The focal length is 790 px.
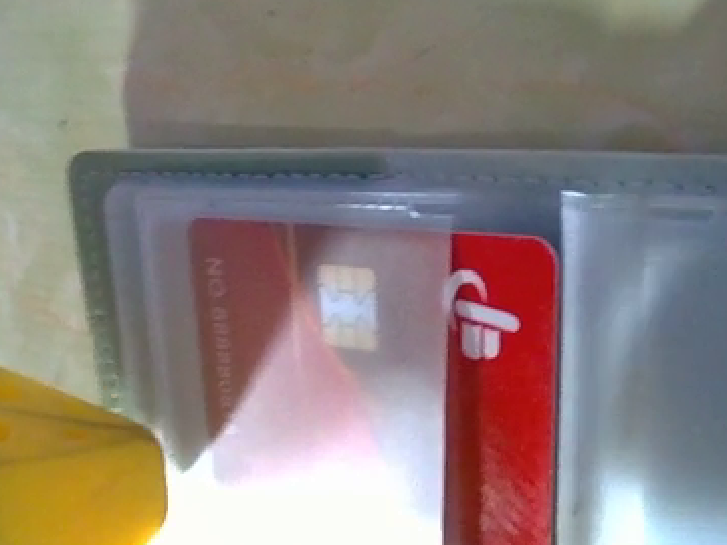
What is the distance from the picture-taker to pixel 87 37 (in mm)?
131

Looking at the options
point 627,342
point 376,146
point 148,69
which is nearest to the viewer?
point 627,342

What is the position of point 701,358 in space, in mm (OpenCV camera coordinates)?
(35, 9, 81)

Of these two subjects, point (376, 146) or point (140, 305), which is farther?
point (140, 305)

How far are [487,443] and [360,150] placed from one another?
1.64 inches

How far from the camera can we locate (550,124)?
0.09 meters

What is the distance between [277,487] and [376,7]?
2.78 inches

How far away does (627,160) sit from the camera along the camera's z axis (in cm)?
8.7

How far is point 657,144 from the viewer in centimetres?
8.5

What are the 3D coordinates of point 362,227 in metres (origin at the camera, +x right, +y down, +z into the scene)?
(0.000, -0.006, 0.099)

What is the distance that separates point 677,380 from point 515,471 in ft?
0.07

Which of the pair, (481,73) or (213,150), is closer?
(481,73)

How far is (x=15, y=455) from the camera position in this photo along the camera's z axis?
9.9 cm

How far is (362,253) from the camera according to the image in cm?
9.9

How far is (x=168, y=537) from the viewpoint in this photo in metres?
0.14

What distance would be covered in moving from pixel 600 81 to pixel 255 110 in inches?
1.98

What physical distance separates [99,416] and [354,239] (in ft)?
0.17

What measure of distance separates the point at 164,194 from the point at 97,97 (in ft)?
0.08

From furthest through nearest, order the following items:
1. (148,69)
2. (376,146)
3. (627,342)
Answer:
(148,69)
(376,146)
(627,342)

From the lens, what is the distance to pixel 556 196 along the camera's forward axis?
0.288ft

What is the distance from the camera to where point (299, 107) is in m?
0.11

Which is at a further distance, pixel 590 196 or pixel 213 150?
pixel 213 150

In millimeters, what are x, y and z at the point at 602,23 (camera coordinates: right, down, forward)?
(26, -27, 86)
